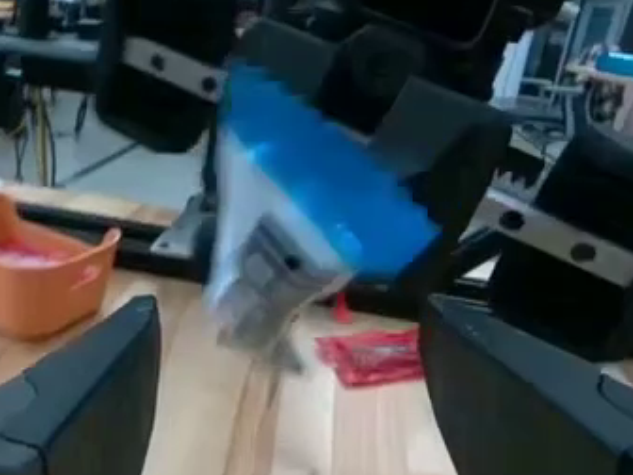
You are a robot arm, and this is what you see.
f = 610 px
<question>Could you check if the spot at pixel [277, 38] is closer to the camera than 20 cm?</question>
<answer>yep</answer>
<question>Which one's further back, the spot at pixel [622, 172] or the spot at pixel [328, 383]?</question>
<answer>the spot at pixel [328, 383]</answer>
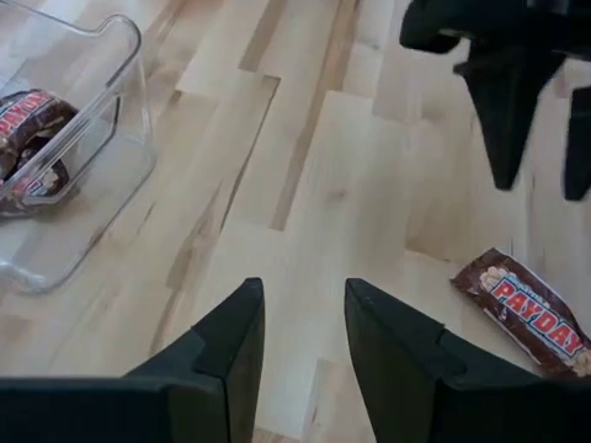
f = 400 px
<question>Could you check if the spot at pixel [137, 316] is closer to the camera than 10 cm?</question>
<answer>nope</answer>
<question>Which one's further back, the spot at pixel [201, 254] or the spot at pixel [241, 86]?</question>
<answer>the spot at pixel [241, 86]</answer>
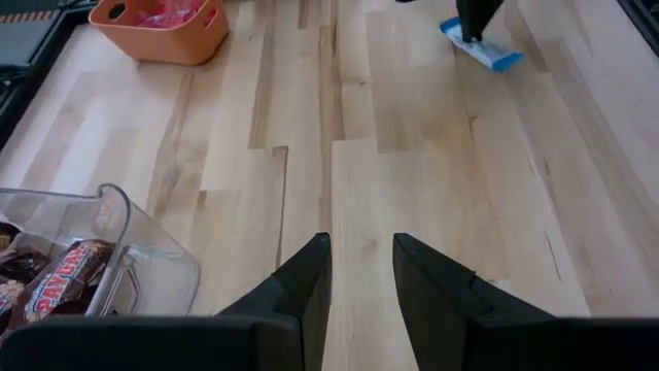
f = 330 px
<question>Could you check if the spot at pixel [506, 306] is closer to the camera than 10 cm?</question>
<answer>yep</answer>
<question>Which one's further back, the spot at pixel [96, 188] or the spot at pixel [133, 338]?</question>
<answer>the spot at pixel [96, 188]</answer>
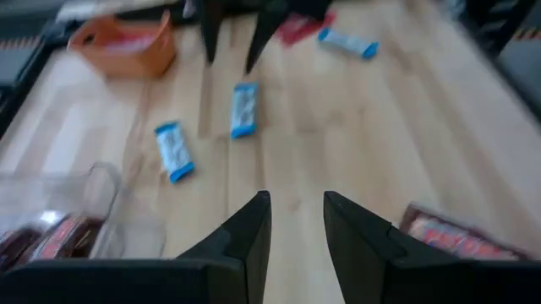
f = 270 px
<question>Could you check if the spot at pixel [243, 241] is closer to the camera than 3 cm?</question>
<answer>nope</answer>
<question>Which one's further back, the spot at pixel [49, 51] or the spot at pixel [32, 133]?</question>
<answer>the spot at pixel [49, 51]</answer>
